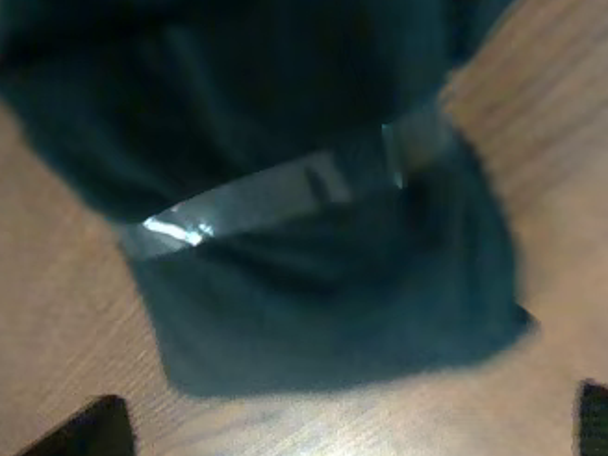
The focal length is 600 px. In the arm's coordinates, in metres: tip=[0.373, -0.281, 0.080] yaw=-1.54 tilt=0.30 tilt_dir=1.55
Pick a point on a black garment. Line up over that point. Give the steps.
Black garment: at (241, 13)
Going straight down, the gripper lands at: (411, 230)
Error right in the picture ≈ -0.045 m
Error up in the picture ≈ 0.053 m
Picture right, in the arm's axes = (cos(yaw), sin(yaw)) = (cos(-1.54), sin(-1.54)) = (0.031, -1.000)
Picture up, in the arm's axes = (-sin(yaw), cos(yaw)) = (1.000, 0.031)
Move = error right · picture right + error up · picture up = -0.045 · (0.031, -1.000) + 0.053 · (1.000, 0.031) = (0.052, 0.047) m
Goal = tip + move = (0.373, -0.281) + (0.052, 0.047) = (0.425, -0.234) m
Distance to move = √(0.052² + 0.047²) = 0.070 m
Already lined up (within 0.02 m)? 0.070 ≥ 0.02, so no
